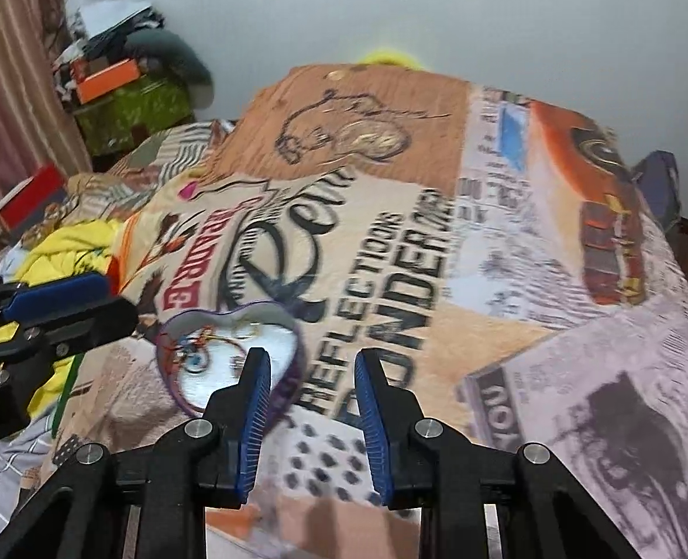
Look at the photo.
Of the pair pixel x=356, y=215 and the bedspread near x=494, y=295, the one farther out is pixel x=356, y=215.
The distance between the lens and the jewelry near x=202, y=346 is 233 millimeters.
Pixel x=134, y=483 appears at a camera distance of 60 millimeters.
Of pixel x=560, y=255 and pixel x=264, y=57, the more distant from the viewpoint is pixel x=264, y=57.
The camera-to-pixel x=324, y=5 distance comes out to 1116 millimeters.
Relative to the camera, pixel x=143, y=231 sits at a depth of 483 millimeters.
